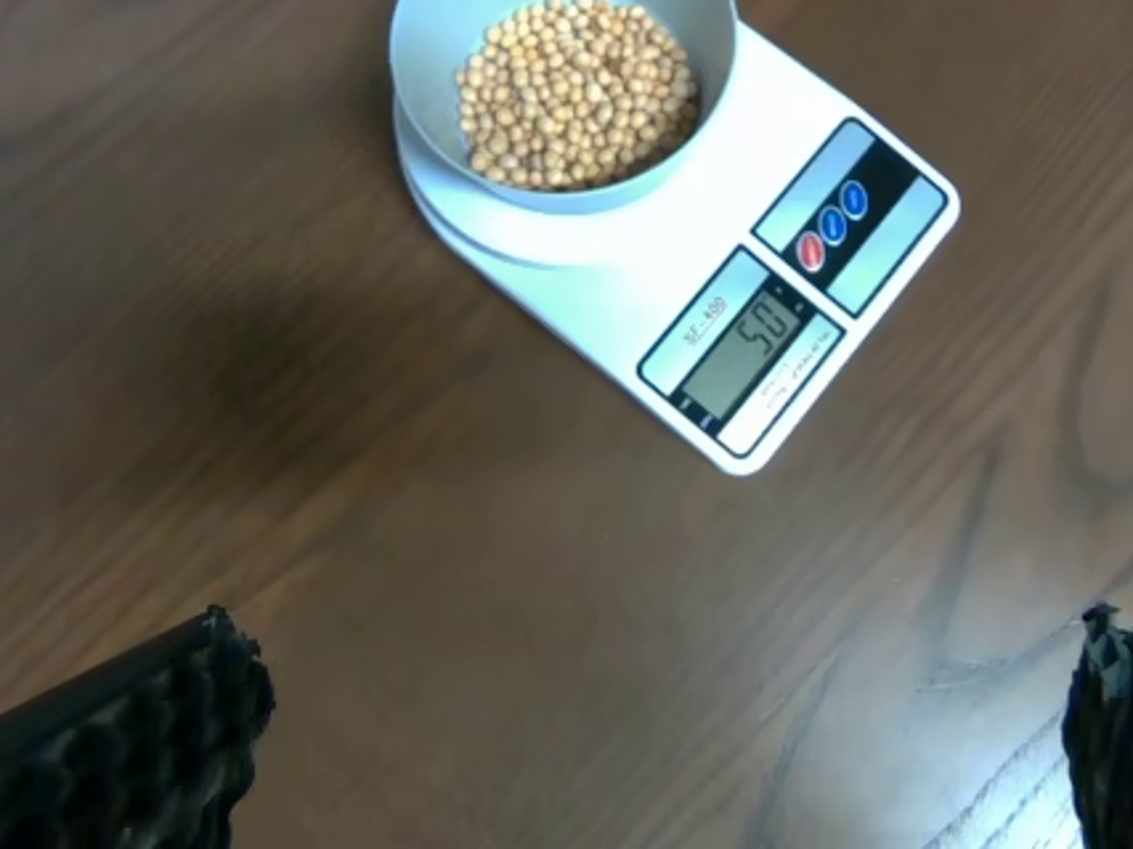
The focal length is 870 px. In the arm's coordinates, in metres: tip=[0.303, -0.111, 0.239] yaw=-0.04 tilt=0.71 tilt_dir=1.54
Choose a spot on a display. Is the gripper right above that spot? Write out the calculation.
Display: pixel (757, 335)
Spot straight below the gripper: (672, 616)
Error right in the picture ≈ 0.033 m
Error up in the picture ≈ 0.107 m
Picture right, in the arm's axes = (cos(yaw), sin(yaw)) = (cos(-0.04), sin(-0.04)) = (0.999, -0.040)
Picture up, in the arm's axes = (-sin(yaw), cos(yaw)) = (0.040, 0.999)
Move = error right × picture right + error up × picture up = 0.033 × (0.999, -0.040) + 0.107 × (0.040, 0.999) = (0.037, 0.106) m
Goal = tip + move = (0.303, -0.111) + (0.037, 0.106) = (0.340, -0.005) m
Length of the move = √(0.037² + 0.106²) = 0.112 m
Lined up (within 0.02 m)? 0.112 ≥ 0.02, so no
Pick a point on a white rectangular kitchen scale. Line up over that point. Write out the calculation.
White rectangular kitchen scale: pixel (715, 287)
Spot straight below the gripper: (672, 616)
Error right in the picture ≈ 0.016 m
Error up in the picture ≈ 0.126 m
Picture right, in the arm's axes = (cos(yaw), sin(yaw)) = (cos(-0.04), sin(-0.04)) = (0.999, -0.040)
Picture up, in the arm's axes = (-sin(yaw), cos(yaw)) = (0.040, 0.999)
Move = error right × picture right + error up × picture up = 0.016 × (0.999, -0.040) + 0.126 × (0.040, 0.999) = (0.021, 0.125) m
Goal = tip + move = (0.303, -0.111) + (0.021, 0.125) = (0.324, 0.014) m
Length of the move = √(0.021² + 0.125²) = 0.127 m
Lined up before moving (within 0.02 m)? 0.127 ≥ 0.02, so no
